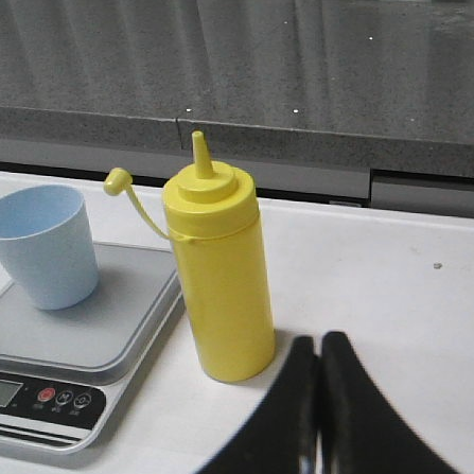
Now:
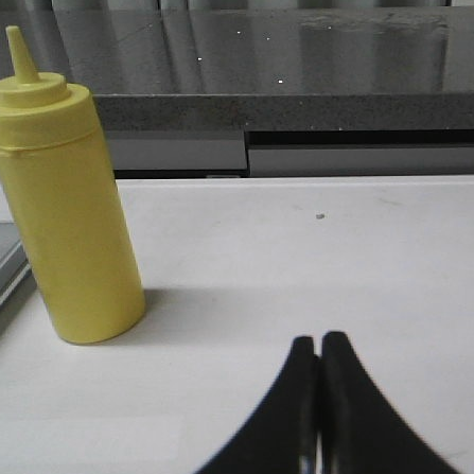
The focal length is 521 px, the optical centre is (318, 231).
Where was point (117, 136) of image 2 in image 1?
[254, 160]
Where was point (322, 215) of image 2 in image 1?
[440, 265]
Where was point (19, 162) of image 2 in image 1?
[193, 247]
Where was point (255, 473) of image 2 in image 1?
on the gripper
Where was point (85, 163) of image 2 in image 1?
[243, 246]
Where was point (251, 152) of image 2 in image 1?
[375, 184]
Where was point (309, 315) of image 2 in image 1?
[420, 385]
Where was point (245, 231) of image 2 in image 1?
[364, 274]
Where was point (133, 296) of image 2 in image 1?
[266, 344]
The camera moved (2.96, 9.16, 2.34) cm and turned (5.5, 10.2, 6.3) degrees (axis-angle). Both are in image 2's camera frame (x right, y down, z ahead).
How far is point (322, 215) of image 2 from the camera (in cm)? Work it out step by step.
Match in image 1: (440, 265)
Lens distortion: small
Without the rotation = (440, 265) rotated by (-5.5, -10.2, -6.3) degrees = (352, 306)
Disparity in y = 306 - 215 = 91 px
Pixels from centre = 306 - 231 = 75 px
Depth = (focal length * move down - pixels from centre * move ahead) / disparity = (521 * 9.16 - 75 * 2.34) / 91 = (4772.36 - 175.5) / 91 = 4596.86 / 91 = 50.5 cm
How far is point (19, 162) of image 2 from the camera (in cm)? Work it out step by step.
Match in image 1: (193, 247)
Lens distortion: small
Without the rotation = (193, 247) rotated by (-5.5, -10.2, -6.3) degrees = (93, 320)
Disparity in y = 320 - 162 = 158 px
Pixels from centre = 320 - 231 = 89 px
Depth = (focal length * move down - pixels from centre * move ahead) / disparity = (521 * 9.16 - 89 * 2.34) / 158 = (4772.36 - 208.26) / 158 = 4564.1 / 158 = 28.9 cm
